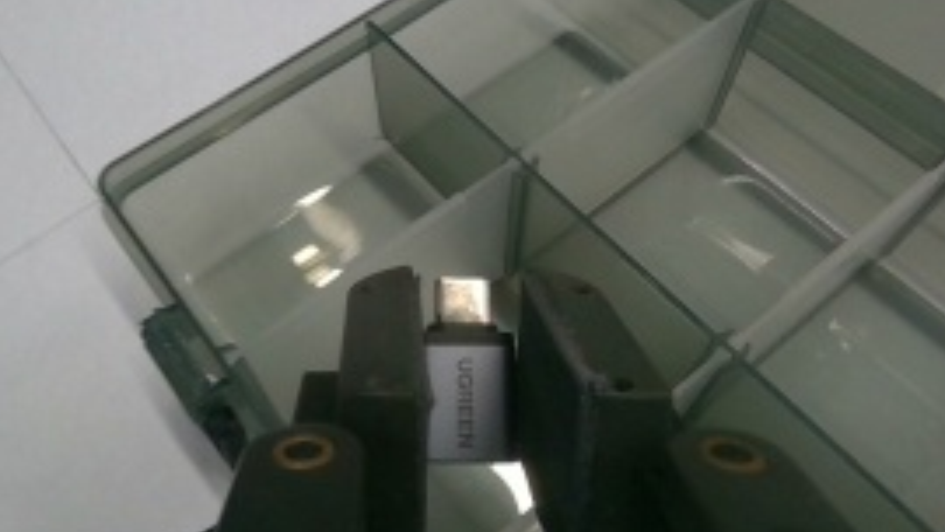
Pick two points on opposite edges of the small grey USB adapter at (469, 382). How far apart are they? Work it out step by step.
Actual size ≈ 2.4 cm
Endpoints: (469, 278), (469, 460)
Size in the image = 460 - 278 = 182 px
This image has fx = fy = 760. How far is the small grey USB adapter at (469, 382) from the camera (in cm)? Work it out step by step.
Depth = focal length * actual size / size in the image = 760 * 2.4 / 182 = 10.0 cm
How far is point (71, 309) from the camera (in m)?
0.18
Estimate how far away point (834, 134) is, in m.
0.18
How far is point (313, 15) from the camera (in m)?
0.22
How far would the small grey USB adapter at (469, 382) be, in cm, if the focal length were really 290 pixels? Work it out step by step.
Depth = focal length * actual size / size in the image = 290 * 2.4 / 182 = 3.8 cm
